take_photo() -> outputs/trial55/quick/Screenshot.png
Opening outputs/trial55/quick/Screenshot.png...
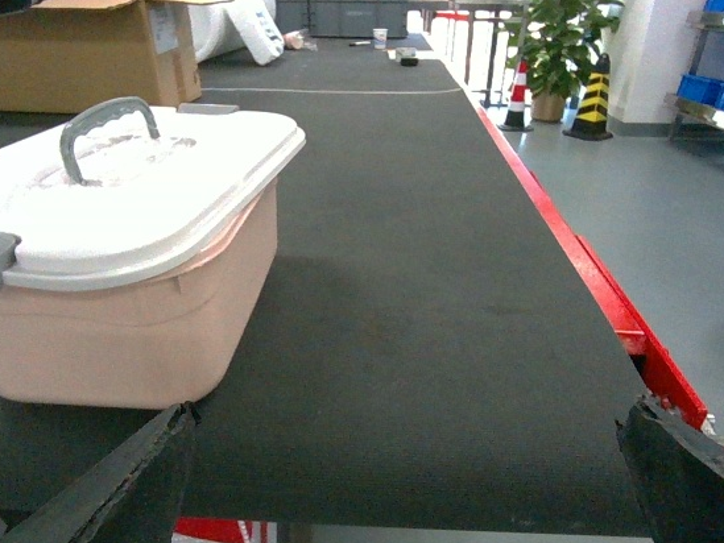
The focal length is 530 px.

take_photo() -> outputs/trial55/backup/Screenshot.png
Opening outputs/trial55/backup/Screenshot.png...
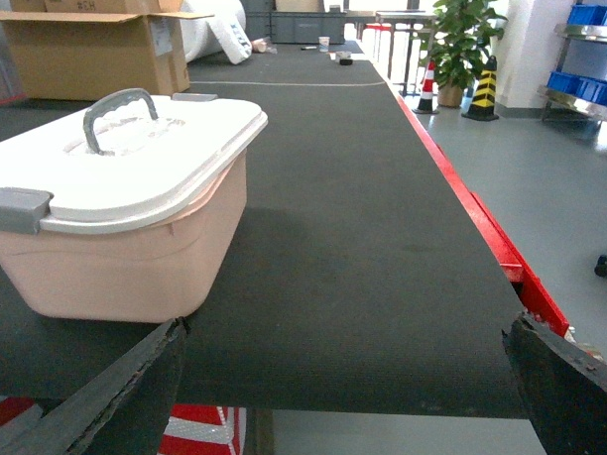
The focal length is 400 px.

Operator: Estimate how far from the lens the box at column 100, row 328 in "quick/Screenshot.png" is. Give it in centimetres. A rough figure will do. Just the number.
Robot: 35
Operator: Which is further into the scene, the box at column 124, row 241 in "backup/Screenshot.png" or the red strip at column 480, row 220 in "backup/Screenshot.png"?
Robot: red strip
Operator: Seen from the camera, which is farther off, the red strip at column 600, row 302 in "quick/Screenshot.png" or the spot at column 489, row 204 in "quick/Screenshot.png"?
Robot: spot at column 489, row 204 in "quick/Screenshot.png"
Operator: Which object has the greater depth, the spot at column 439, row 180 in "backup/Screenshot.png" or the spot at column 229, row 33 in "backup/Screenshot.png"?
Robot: spot at column 229, row 33 in "backup/Screenshot.png"
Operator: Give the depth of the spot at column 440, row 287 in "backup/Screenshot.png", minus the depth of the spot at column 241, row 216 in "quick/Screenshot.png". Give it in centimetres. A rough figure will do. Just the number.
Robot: 8
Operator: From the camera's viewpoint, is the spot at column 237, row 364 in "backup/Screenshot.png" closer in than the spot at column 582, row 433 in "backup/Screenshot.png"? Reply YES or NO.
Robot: NO.
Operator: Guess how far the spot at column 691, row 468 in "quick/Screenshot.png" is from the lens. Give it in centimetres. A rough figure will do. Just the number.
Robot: 8
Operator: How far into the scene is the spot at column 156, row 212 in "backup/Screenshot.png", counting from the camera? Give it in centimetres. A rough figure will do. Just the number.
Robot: 30
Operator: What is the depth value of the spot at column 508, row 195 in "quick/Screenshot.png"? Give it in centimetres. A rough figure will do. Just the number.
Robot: 85
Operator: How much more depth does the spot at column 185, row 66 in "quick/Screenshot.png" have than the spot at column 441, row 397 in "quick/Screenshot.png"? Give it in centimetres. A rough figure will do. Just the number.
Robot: 99
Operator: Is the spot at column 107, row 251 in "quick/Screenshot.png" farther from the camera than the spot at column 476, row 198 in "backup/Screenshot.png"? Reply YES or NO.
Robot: NO.
